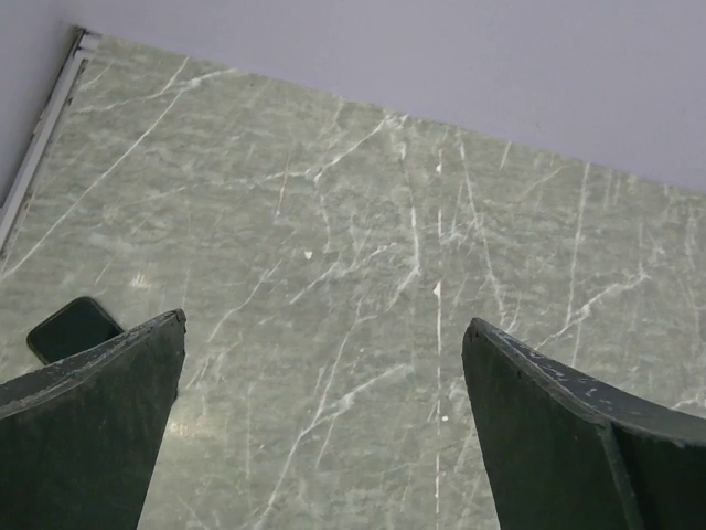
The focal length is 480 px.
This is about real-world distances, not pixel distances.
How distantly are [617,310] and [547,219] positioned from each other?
167 mm

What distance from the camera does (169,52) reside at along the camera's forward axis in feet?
2.169

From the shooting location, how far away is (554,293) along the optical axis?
0.685 metres

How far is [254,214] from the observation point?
1.970ft

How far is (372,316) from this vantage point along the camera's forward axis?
0.592 meters

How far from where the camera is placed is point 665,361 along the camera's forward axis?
693mm

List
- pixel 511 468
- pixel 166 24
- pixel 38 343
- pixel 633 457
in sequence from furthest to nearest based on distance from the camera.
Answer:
pixel 166 24 → pixel 38 343 → pixel 511 468 → pixel 633 457

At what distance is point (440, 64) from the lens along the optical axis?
0.663m

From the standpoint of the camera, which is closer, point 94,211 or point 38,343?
point 38,343

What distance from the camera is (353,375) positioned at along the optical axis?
0.556 metres

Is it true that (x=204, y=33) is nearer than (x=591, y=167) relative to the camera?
Yes

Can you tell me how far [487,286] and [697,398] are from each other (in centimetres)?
35.1

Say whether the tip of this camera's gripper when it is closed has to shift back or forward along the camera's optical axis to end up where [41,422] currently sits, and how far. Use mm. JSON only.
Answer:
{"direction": "back", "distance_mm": 72}

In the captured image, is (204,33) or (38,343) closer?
(38,343)

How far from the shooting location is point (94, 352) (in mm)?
107

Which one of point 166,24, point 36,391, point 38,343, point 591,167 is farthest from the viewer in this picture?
point 591,167

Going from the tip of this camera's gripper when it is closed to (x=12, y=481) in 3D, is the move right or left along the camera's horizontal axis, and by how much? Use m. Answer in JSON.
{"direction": "left", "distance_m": 0.043}

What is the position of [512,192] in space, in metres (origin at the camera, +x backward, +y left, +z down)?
(-0.736, -0.244, -0.111)

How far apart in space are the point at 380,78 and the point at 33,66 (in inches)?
17.63

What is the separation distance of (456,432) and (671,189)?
0.617 metres

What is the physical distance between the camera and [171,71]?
0.649 meters

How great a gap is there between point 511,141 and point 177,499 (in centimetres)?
68.6

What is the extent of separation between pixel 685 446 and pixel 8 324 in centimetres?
57.8

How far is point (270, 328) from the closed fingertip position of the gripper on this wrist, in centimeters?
41.4

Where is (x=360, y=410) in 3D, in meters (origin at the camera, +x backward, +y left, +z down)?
(-0.544, -0.008, 0.166)

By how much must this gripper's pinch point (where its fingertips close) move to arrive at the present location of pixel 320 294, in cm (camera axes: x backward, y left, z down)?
(-43.5, 3.1, 1.7)

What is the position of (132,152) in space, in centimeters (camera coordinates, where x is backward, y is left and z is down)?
(-58.7, 27.5, -14.0)
